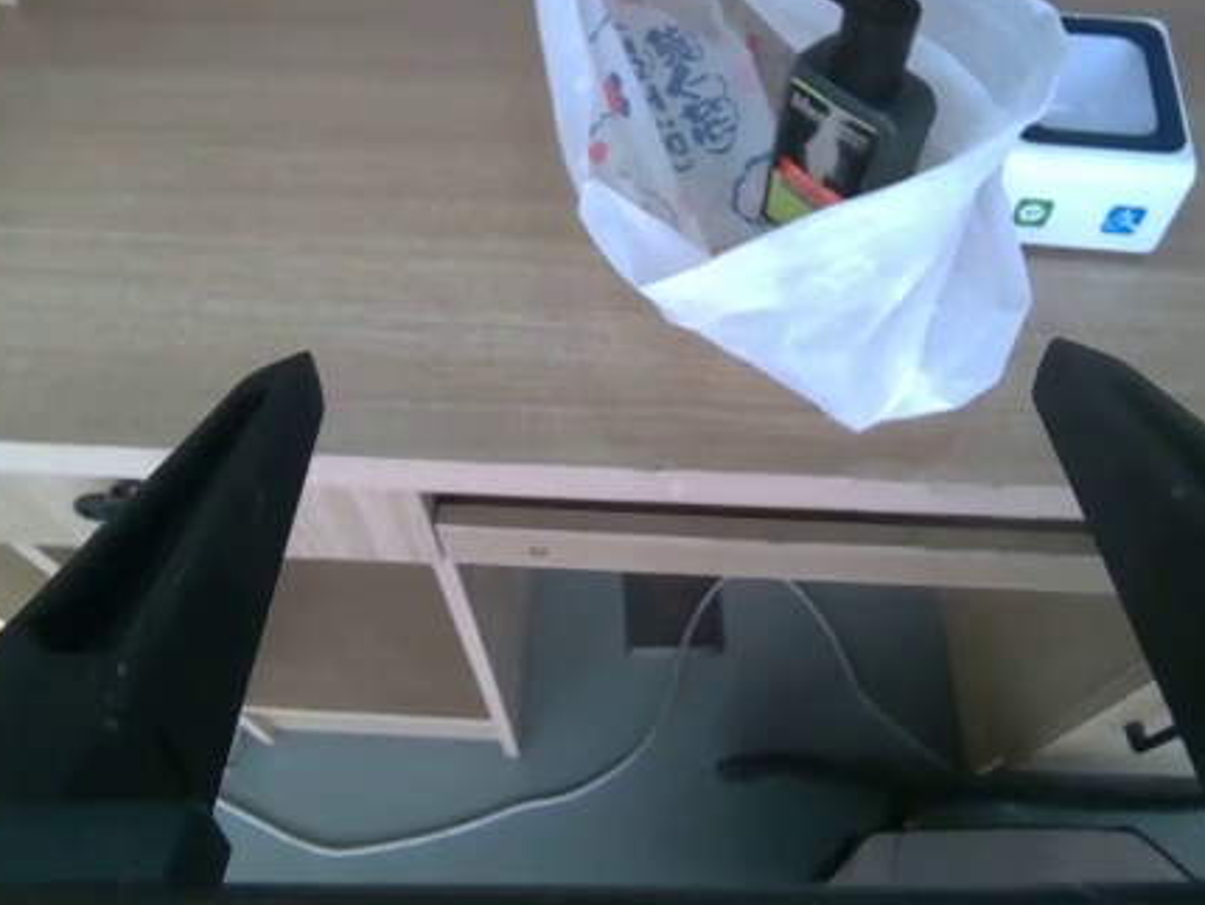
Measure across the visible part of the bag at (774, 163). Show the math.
Actual size ≈ 16.6 cm
Endpoints: (567, 163), (1001, 163)
Apparent size = 1001 − 567 = 434 px
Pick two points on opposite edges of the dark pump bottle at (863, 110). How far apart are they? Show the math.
Actual size ≈ 6.1 cm
Endpoints: (787, 95), (930, 124)
Apparent size = √((930 − 787)² + (124 − 95)²) = 146 px
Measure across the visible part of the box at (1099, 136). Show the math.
Actual size ≈ 11.6 cm
Endpoints: (1099, 18), (1099, 247)
Apparent size = 247 − 18 = 229 px
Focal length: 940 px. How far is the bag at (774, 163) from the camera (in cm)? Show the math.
Distance from the camera = focal length × actual size / apparent size = 940 × 16.6 / 434 = 36.0 cm
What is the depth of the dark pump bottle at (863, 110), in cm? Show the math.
Distance from the camera = focal length × actual size / apparent size = 940 × 6.1 / 146 = 39.3 cm
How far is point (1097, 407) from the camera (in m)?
0.111
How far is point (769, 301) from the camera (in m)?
0.338
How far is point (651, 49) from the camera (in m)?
0.519
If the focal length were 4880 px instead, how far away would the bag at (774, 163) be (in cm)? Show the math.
Distance from the camera = focal length × actual size / apparent size = 4880 × 16.6 / 434 = 186.7 cm
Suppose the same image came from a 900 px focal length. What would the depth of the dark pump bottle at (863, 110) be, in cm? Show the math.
Distance from the camera = focal length × actual size / apparent size = 900 × 6.1 / 146 = 37.6 cm
